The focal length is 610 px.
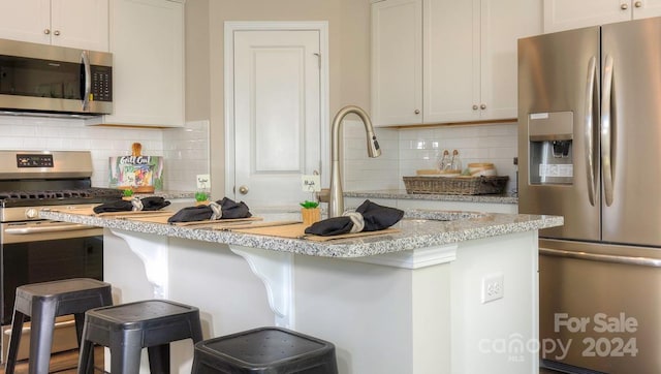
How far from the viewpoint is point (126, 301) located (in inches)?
110

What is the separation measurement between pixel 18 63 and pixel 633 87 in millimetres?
3457

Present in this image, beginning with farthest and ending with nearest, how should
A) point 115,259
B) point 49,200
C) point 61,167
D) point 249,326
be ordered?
point 61,167
point 49,200
point 115,259
point 249,326

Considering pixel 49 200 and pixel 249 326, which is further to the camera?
pixel 49 200

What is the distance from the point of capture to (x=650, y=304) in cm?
289

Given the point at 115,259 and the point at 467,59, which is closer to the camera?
the point at 115,259

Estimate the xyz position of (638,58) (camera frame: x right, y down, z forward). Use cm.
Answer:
(147, -61, 289)

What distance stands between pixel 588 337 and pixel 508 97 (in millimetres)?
1510

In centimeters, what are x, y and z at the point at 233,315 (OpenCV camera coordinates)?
(-35, 47, 220)

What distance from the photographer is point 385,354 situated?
162 cm

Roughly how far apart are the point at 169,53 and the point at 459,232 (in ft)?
11.1

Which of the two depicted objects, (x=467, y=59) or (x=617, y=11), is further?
(x=467, y=59)

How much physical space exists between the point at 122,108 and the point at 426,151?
223 centimetres

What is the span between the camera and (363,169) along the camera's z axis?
4.54 meters

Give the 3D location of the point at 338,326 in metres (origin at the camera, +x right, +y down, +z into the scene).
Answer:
(0.02, 0.41, 1.78)

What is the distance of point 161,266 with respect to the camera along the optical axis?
2480 millimetres

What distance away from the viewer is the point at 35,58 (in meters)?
3.76

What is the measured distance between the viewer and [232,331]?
222cm

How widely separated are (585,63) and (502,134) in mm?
1147

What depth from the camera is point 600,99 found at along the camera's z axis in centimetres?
301

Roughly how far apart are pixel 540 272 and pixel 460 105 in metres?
1.30

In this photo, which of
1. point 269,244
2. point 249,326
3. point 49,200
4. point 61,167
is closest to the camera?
point 269,244

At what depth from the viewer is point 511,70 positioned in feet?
12.4
